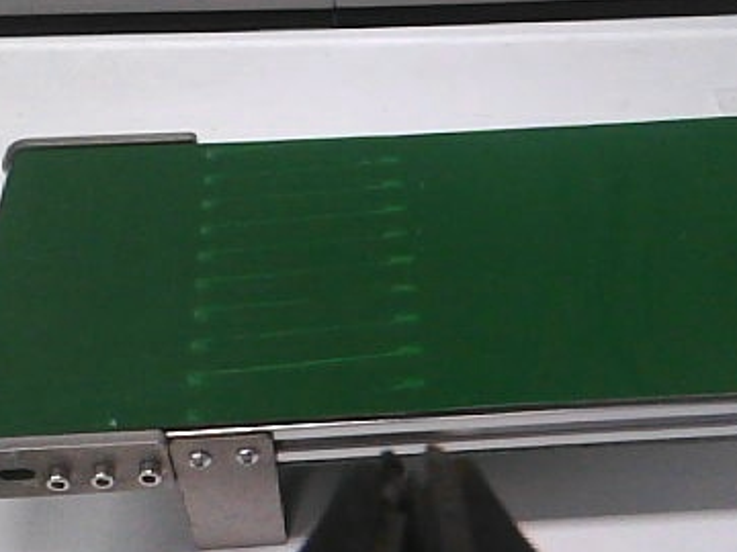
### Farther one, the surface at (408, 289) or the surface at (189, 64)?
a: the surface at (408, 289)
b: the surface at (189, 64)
b

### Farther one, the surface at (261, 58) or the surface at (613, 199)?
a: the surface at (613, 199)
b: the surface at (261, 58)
b

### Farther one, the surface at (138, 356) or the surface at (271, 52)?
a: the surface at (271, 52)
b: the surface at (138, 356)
a

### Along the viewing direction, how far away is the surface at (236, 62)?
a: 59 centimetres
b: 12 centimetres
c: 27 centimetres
a

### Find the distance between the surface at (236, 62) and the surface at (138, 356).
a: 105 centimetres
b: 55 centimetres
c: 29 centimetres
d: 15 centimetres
c

